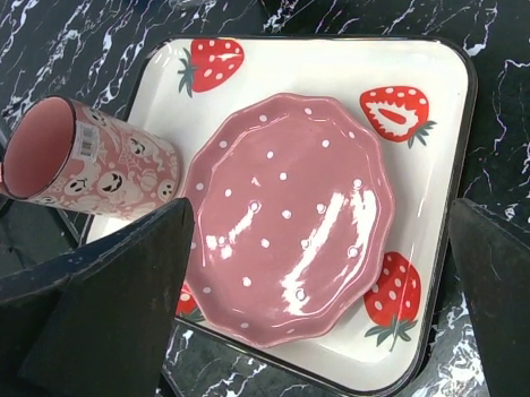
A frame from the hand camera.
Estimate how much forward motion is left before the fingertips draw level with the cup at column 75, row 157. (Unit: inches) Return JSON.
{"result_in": 4.9}
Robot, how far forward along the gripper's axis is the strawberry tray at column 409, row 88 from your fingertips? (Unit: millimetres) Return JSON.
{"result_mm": 181}
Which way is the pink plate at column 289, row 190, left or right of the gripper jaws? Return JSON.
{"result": "left"}
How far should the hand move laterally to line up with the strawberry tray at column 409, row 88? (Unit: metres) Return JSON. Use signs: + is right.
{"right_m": 0.069}
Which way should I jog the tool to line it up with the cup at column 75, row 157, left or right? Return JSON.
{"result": "left"}
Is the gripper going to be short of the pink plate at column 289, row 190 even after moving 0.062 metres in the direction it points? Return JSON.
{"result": true}
